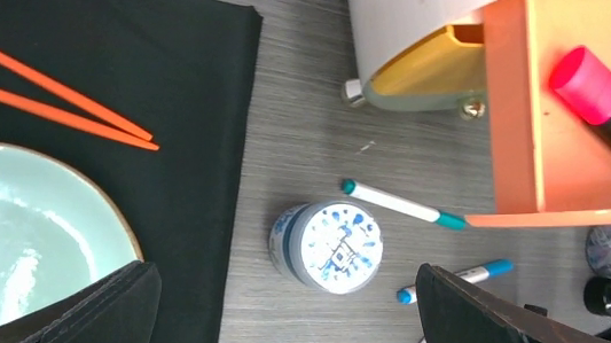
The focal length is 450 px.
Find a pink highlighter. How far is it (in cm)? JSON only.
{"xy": [587, 86], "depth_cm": 21.7}
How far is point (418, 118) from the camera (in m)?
0.41
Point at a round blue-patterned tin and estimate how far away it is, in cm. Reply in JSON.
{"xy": [327, 242], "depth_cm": 30.0}
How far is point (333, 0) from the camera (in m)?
0.38
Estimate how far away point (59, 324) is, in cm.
9.0
